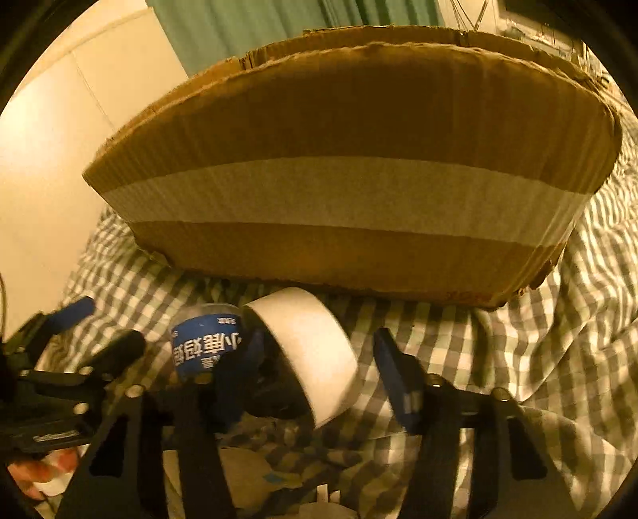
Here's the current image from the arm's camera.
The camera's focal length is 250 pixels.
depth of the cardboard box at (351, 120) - 5.4 cm
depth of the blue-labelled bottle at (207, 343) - 13.4 cm
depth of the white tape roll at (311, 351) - 10.3 cm
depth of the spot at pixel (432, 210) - 7.1 cm
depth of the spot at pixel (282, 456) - 11.2 cm
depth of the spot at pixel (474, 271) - 9.2 cm
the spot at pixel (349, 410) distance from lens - 12.6 cm
